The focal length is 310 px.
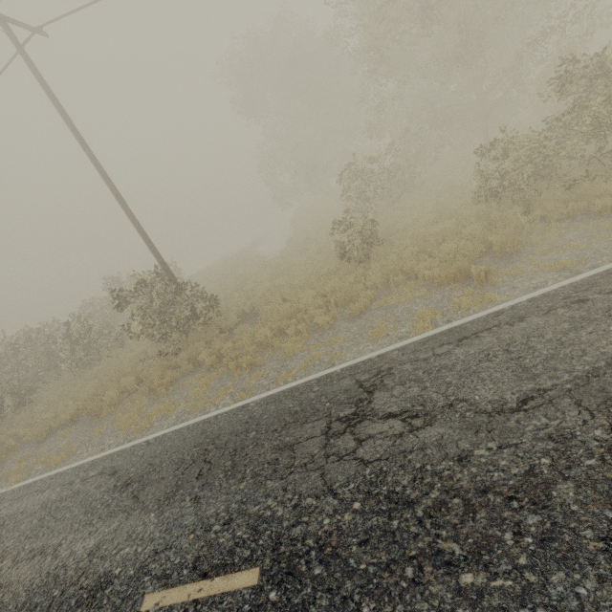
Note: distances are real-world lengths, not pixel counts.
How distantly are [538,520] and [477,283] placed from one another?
5466mm

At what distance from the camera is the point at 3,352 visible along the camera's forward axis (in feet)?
59.9

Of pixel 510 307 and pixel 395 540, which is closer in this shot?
pixel 395 540

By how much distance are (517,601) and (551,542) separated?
0.61m

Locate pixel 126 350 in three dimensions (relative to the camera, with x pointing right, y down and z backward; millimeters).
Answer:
(-8862, 2198, -15125)

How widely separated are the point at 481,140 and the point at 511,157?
511 inches

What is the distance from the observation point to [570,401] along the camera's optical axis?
12.7 ft

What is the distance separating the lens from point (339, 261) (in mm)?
12734

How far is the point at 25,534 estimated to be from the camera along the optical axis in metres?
6.54

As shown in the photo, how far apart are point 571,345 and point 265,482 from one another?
16.9 feet

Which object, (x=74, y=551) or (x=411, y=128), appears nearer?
(x=74, y=551)

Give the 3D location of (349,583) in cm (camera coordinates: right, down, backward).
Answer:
(46, 297, -327)

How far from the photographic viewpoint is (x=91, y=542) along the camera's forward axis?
545 cm

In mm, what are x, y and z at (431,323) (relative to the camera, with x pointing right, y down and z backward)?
(2838, 399, -6906)

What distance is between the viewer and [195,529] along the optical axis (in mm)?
4715

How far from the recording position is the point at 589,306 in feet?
16.7

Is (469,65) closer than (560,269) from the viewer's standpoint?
No

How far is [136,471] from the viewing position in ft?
22.1

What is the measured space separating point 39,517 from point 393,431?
8.10 metres

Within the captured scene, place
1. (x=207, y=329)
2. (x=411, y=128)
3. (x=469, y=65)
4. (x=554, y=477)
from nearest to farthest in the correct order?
(x=554, y=477)
(x=207, y=329)
(x=469, y=65)
(x=411, y=128)

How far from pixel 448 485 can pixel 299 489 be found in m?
2.06

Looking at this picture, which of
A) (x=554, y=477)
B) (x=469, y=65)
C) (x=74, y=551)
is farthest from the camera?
(x=469, y=65)

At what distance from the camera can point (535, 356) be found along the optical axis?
4.70 m
